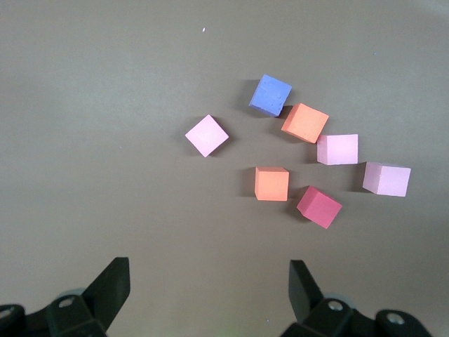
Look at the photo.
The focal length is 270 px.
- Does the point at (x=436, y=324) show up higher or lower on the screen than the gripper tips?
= lower
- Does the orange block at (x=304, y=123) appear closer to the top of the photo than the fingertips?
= yes
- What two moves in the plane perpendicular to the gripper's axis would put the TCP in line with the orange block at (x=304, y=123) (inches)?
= right by 6.4, up by 4.9
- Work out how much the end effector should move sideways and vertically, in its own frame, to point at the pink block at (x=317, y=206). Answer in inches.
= right by 7.8, down by 1.8
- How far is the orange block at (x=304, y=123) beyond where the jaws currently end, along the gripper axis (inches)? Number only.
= 15.1
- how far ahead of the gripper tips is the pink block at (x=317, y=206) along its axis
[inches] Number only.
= 15.7
